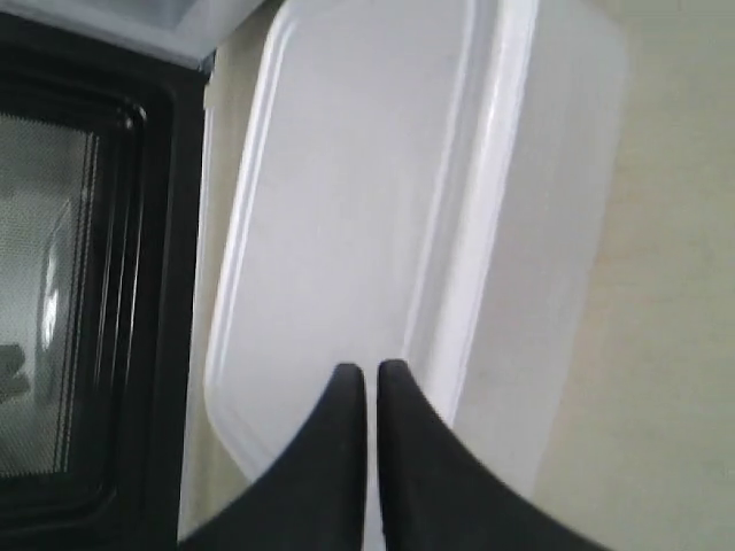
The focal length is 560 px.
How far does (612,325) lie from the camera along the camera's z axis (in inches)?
6.80

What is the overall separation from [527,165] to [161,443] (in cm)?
28.5

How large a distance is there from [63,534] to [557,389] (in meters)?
0.293

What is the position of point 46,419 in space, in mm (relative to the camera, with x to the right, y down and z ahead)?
(-184, 98, 331)

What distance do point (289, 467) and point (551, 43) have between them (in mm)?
185

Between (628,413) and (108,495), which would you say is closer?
(628,413)

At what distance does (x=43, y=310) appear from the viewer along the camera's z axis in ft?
1.105

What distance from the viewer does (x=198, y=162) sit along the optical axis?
39.5cm

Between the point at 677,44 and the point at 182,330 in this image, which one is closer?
the point at 677,44

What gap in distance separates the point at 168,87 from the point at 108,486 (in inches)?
10.15

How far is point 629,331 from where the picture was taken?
16.8cm

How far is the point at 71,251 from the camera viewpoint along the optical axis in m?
0.351

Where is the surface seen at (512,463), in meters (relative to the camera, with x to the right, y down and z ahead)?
(0.049, 0.071, 0.191)

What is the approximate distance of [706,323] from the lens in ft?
0.500

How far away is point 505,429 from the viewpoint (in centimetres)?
19.5

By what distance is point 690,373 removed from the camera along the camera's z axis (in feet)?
0.504

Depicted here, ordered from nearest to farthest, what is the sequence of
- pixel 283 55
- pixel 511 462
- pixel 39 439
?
pixel 511 462 → pixel 283 55 → pixel 39 439
